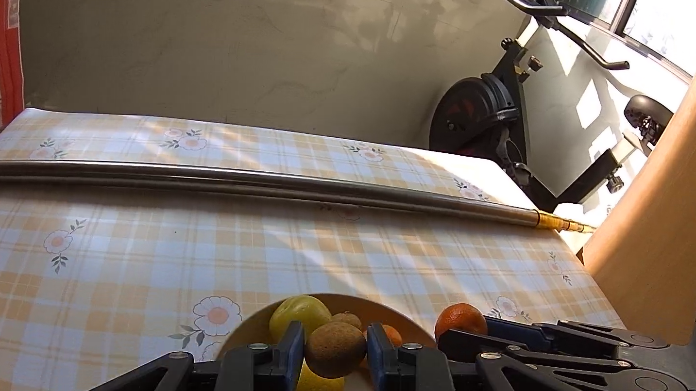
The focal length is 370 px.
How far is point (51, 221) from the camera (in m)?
0.278
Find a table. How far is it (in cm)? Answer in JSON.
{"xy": [97, 247], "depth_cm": 27.8}
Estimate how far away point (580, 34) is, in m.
0.986
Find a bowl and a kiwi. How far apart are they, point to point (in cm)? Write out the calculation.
Bowl: at (391, 312), depth ≈ 28.1 cm
Kiwi: at (335, 350), depth ≈ 13.1 cm
Offset in the image plane ≈ 4.6 cm
Depth offset = 28.1 − 13.1 = 15.0 cm
Total distance = √(offset in the image plane² + depth offset²) = √(4.6² + 15.0²) = 15.7 cm
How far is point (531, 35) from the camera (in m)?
0.972
